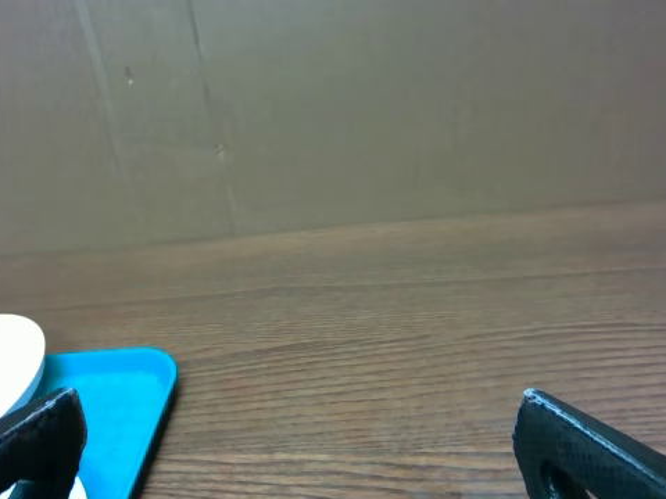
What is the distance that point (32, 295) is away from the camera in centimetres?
54.3

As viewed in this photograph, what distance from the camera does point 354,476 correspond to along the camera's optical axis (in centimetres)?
28.6

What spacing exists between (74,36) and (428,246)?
1.682 feet

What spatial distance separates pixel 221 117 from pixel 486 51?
1.091ft

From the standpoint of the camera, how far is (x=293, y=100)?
56.7 centimetres

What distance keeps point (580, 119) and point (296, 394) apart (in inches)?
19.03

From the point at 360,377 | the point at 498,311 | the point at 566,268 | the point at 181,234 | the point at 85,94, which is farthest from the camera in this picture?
the point at 181,234

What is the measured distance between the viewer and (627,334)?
15.12 inches

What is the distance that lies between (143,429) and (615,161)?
0.618m

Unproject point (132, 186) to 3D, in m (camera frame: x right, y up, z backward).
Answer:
(-0.285, 0.090, -0.617)

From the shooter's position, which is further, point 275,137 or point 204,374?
point 275,137

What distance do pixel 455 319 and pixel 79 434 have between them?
0.373m

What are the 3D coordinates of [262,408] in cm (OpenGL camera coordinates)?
(-5.5, -12.3, -34.4)

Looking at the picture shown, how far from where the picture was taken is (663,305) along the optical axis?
0.413 m

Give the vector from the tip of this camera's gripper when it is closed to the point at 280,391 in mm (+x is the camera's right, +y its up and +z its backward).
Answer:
(-34, -79, -264)

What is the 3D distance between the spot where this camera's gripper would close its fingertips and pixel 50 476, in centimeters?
4.8

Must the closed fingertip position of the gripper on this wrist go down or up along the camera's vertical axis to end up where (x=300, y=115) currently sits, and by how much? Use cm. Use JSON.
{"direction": "up", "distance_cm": 20.6}

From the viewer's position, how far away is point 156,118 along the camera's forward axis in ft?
1.895

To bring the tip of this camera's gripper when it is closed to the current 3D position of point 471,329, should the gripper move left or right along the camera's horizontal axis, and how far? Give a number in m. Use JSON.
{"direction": "right", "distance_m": 0.129}

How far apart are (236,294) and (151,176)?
0.239 m

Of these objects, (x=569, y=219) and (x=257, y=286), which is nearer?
(x=257, y=286)

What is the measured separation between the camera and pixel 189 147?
593 millimetres

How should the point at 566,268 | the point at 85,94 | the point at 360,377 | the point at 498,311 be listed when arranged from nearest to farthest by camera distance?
the point at 360,377 < the point at 498,311 < the point at 566,268 < the point at 85,94

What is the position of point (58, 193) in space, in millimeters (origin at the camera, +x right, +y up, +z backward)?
(-400, 82, -624)

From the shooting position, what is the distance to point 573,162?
1.959 ft

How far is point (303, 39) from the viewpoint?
537mm

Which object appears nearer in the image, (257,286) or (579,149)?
(257,286)
